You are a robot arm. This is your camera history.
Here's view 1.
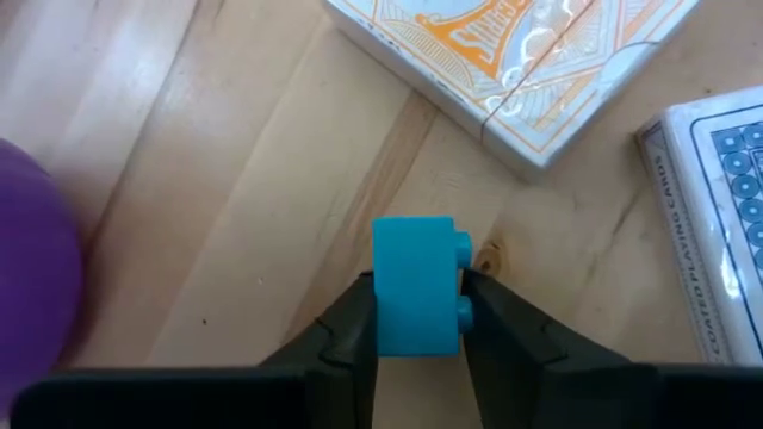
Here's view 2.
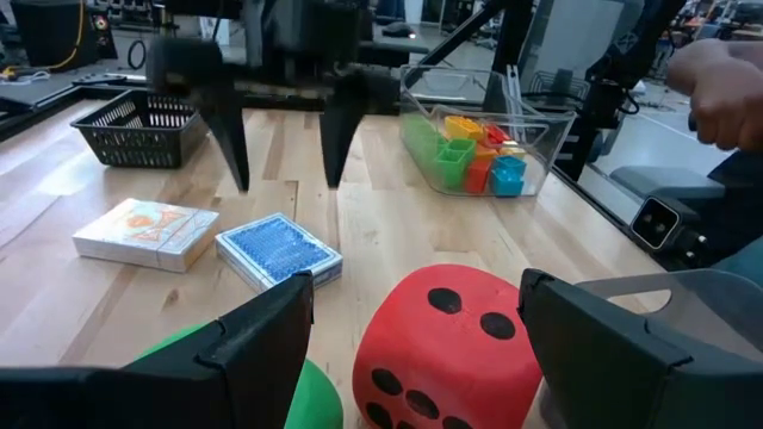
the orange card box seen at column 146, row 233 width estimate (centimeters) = 9.7
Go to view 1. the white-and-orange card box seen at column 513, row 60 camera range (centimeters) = 10.3
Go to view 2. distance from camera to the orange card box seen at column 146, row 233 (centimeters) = 31.7
